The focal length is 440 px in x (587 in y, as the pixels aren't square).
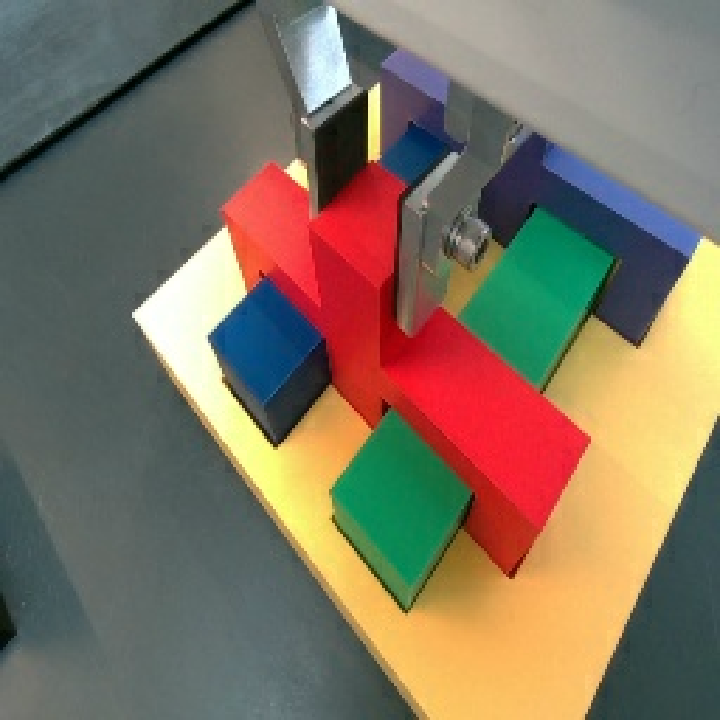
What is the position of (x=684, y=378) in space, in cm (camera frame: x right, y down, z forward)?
(14.6, 0.6, 19.1)

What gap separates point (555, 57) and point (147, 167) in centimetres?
35.5

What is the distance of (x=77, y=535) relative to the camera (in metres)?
0.234

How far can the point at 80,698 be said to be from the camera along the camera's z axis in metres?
0.203

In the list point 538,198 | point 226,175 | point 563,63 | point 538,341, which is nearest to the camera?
point 563,63

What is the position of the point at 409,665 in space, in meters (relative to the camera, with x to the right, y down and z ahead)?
(0.020, 0.080, 0.152)

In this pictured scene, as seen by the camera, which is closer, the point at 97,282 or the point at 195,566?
the point at 195,566

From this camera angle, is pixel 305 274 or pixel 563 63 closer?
pixel 563 63

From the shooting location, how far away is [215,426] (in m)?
0.194

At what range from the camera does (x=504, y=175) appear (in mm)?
205

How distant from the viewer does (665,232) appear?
0.169 m

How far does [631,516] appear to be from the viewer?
16.9cm

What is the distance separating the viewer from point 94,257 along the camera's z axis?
0.313 m

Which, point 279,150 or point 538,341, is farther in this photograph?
point 279,150

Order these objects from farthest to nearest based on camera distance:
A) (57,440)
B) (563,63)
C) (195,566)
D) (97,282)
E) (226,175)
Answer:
(226,175), (97,282), (57,440), (195,566), (563,63)

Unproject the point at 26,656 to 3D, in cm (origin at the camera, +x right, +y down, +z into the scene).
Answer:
(-15.8, 10.8, 21.2)

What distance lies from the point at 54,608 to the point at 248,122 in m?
0.289

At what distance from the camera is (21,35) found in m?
0.355

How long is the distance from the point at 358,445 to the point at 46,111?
0.362m

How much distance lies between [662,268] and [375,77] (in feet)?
0.909

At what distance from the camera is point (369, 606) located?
0.161 meters

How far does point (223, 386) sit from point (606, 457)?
0.166 meters

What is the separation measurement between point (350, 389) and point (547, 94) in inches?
5.15
